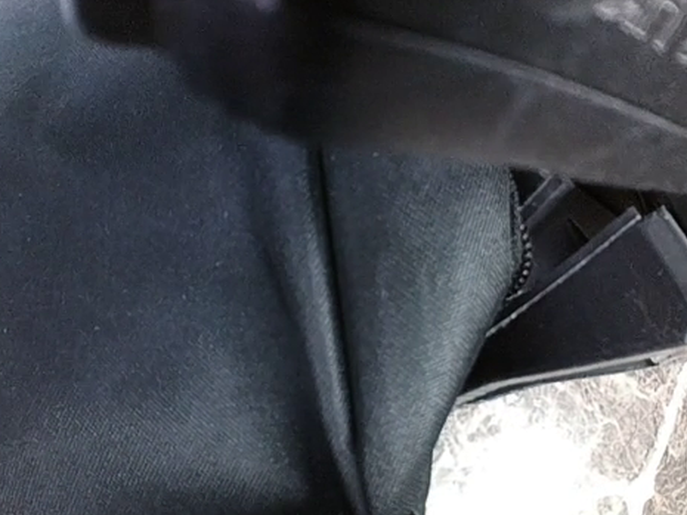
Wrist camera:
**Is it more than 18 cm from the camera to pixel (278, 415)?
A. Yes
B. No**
B. No

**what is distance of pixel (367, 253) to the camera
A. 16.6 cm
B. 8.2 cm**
B. 8.2 cm

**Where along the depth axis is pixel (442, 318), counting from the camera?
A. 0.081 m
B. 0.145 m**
A. 0.081 m

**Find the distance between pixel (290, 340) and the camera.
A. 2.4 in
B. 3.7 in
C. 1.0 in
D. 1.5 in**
B. 3.7 in

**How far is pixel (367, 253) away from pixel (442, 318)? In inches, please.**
0.6 in

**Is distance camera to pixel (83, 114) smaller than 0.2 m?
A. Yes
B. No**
A. Yes

